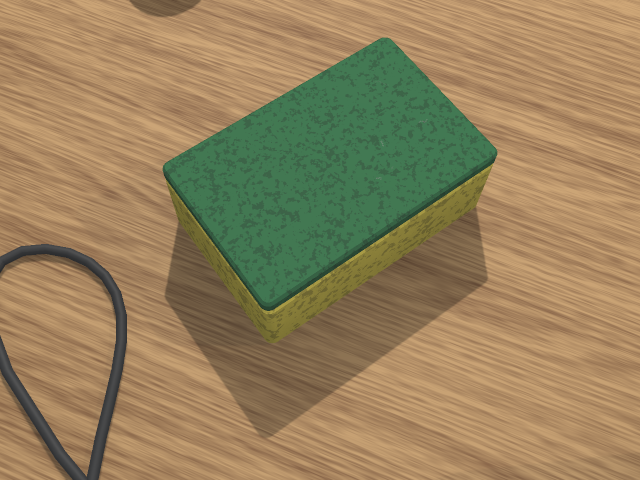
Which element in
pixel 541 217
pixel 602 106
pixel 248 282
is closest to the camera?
pixel 248 282

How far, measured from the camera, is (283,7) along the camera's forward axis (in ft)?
1.180

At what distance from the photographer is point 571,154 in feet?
1.076

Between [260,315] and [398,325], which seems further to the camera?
[398,325]

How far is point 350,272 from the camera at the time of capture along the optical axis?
278 millimetres

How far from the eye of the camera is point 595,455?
0.274 meters

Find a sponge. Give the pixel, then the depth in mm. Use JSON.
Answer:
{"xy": [328, 185], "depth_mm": 273}

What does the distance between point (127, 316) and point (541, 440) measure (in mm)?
156

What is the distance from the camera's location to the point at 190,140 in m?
0.328

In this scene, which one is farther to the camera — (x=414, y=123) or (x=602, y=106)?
(x=602, y=106)

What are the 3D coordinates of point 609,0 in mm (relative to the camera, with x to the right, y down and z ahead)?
(134, -111, 365)

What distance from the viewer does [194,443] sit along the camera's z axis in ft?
0.898

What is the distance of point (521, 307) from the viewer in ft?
0.978

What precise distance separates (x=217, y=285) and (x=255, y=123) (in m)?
0.063

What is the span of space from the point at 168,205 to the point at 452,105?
4.62 inches

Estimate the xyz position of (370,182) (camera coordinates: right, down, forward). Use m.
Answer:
(0.018, -0.020, 0.274)

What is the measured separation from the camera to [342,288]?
287 millimetres

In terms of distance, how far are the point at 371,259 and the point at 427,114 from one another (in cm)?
5.7
